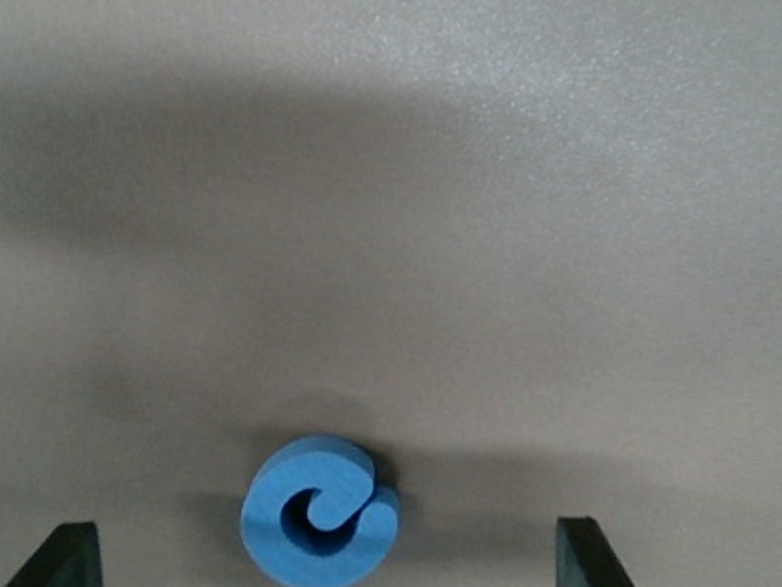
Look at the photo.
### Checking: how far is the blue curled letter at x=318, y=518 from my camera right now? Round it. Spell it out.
Sixteen centimetres.

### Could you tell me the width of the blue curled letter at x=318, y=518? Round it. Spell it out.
Three centimetres.

